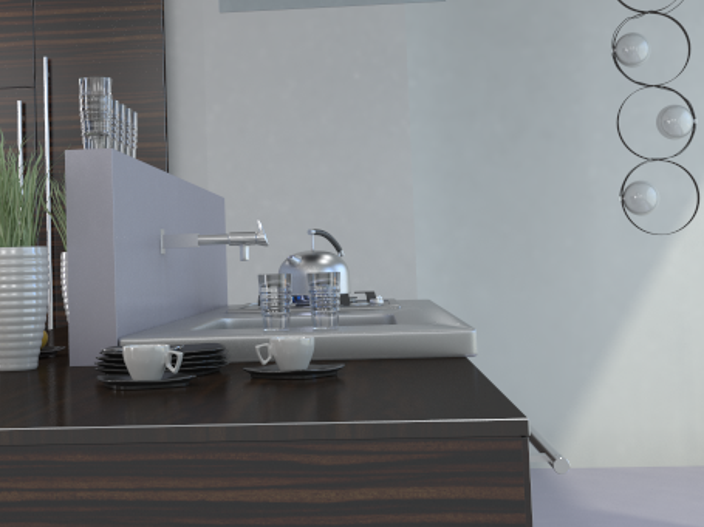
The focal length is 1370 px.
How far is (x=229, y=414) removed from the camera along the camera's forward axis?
1807 millimetres

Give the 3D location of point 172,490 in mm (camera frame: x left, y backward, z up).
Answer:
(222, -1707, -280)

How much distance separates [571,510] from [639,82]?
195 cm

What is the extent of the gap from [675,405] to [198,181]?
2649 millimetres

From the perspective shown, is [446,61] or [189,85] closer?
[189,85]

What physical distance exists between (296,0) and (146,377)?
288 cm

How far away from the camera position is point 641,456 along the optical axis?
704 centimetres

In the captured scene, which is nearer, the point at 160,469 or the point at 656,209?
the point at 160,469

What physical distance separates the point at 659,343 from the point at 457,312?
1.00 m

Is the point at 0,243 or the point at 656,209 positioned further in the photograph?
the point at 656,209

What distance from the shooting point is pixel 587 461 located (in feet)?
23.1

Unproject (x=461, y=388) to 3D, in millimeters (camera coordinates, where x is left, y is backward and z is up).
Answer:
(-162, -2103, -186)

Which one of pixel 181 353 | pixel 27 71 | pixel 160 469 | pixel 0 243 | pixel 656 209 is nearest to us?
pixel 160 469

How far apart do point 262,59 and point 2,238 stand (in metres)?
3.62

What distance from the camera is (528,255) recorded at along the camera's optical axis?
704cm

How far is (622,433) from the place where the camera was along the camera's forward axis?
277 inches

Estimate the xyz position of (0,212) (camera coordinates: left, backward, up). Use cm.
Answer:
(71, -273, 10)

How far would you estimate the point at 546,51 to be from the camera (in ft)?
23.1

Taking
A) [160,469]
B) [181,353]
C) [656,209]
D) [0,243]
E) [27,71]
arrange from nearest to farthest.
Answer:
[160,469] → [181,353] → [0,243] → [27,71] → [656,209]

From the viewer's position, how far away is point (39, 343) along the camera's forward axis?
8.97ft

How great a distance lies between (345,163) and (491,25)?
4.48 ft

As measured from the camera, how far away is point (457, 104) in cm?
705

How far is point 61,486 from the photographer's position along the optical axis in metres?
1.71
